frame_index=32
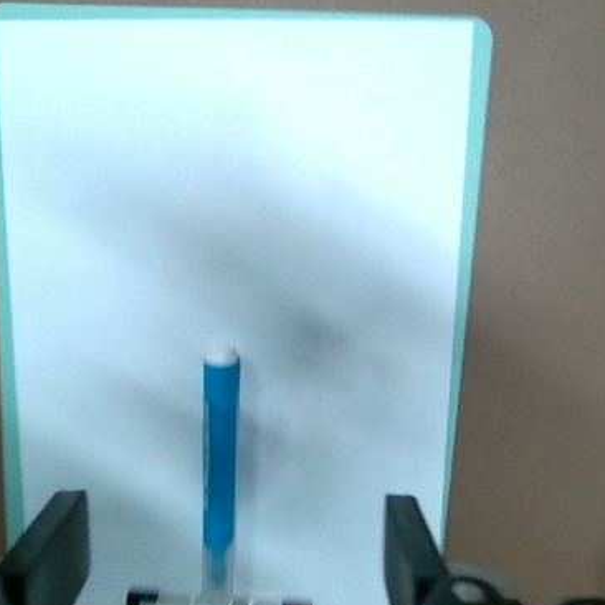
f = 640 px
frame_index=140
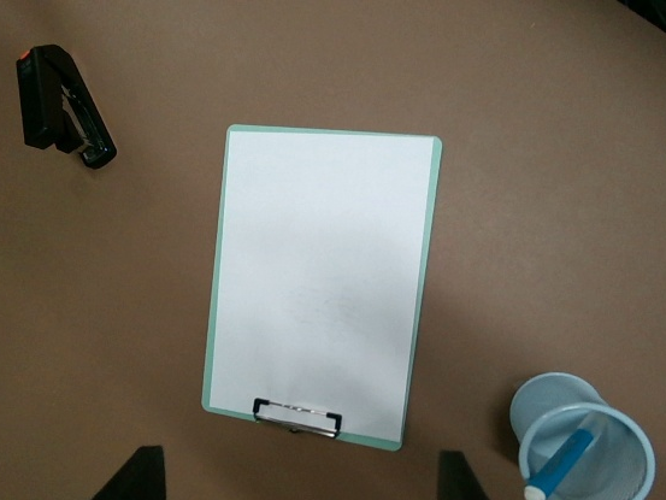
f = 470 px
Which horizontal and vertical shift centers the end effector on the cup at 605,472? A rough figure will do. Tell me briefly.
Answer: Move 9 inches to the right and 4 inches down.
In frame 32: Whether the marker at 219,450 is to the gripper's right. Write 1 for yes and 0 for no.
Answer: 0
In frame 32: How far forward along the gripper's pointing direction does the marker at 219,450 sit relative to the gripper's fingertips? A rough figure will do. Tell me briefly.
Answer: 5 inches more.
